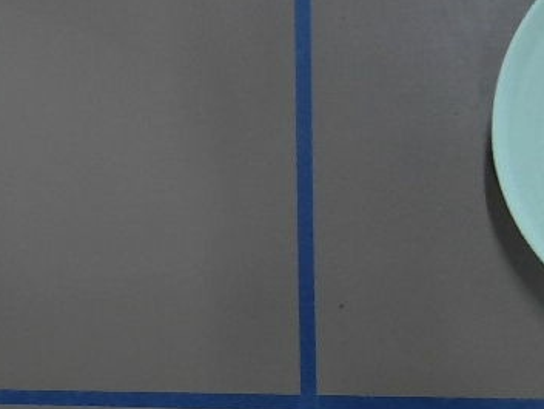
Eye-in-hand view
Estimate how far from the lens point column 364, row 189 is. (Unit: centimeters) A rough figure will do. 43
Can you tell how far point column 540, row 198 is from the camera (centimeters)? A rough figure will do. 39
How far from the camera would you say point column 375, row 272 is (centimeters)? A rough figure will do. 42
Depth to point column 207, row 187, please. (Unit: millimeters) 452
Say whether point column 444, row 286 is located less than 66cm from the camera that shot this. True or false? true
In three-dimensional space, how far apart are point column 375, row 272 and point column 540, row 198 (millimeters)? 101
